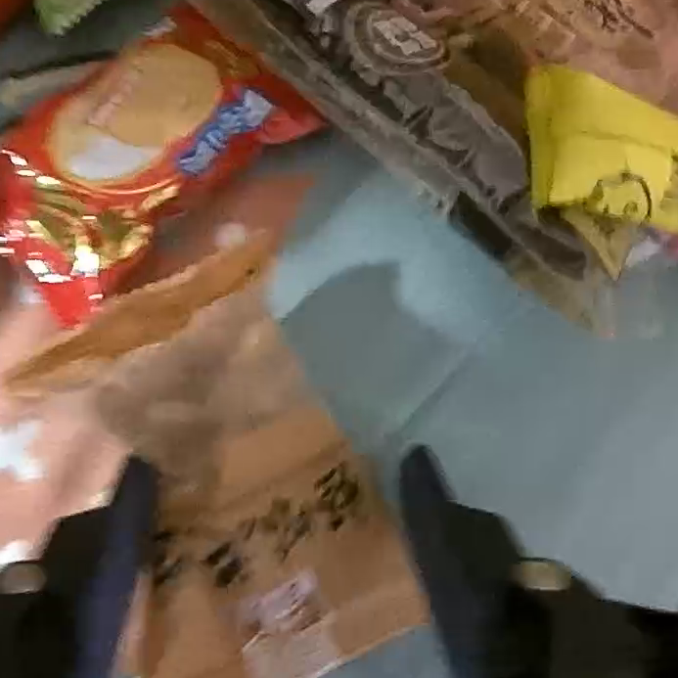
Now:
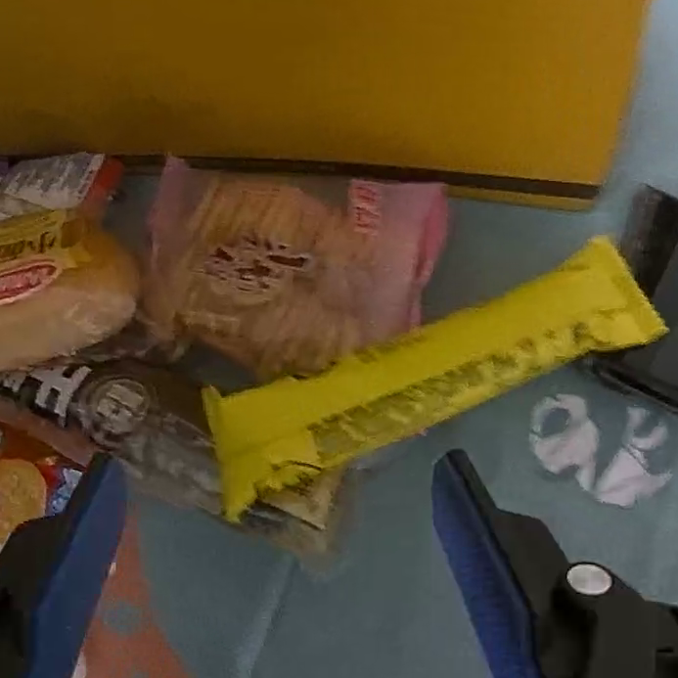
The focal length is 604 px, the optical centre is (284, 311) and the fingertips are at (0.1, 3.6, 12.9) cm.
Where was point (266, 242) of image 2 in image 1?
out of view
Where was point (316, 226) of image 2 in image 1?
[660, 17]
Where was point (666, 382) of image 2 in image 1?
out of view
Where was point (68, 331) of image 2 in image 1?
out of view
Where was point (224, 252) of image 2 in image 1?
out of view
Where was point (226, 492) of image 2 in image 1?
[542, 174]
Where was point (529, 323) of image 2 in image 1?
out of view
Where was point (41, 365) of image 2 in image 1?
out of view
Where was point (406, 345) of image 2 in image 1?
out of view
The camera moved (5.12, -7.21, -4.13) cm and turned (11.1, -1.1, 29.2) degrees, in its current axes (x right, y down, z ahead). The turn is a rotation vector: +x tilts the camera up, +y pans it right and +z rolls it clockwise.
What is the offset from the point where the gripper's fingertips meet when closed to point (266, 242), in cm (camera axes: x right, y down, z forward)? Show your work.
In image 1: out of view, so can't triangulate
Estimated depth ≈ 19.1 cm
Right of the camera = (x - centre x) · depth / focal length = (266 - 284) · 19.1 / 604 = -0.6 cm
Down from the camera = (y - centre y) · depth / focal length = (242 - 311) · 19.1 / 604 = -2.2 cm
From the fingertips = (right, down, depth) - fingertips = (-0.6, -2.2, 19.1) - (0.1, 3.6, 12.9) = (-0.7, -5.8, 6.2) cm
Between the fingers? no
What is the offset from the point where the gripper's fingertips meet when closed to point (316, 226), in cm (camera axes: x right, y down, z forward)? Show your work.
In image 1: (660, 17)
Lens distortion: too large to triangulate
Estimated depth ≈ 18.9 cm
Right of the camera = (x - centre x) · depth / focal length = (316 - 284) · 18.9 / 604 = 1.0 cm
Down from the camera = (y - centre y) · depth / focal length = (226 - 311) · 18.9 / 604 = -2.7 cm
From the fingertips = (right, down, depth) - fingertips = (1.0, -2.7, 18.9) - (0.1, 3.6, 12.9) = (0.9, -6.3, 6.0) cm
Between the fingers? no
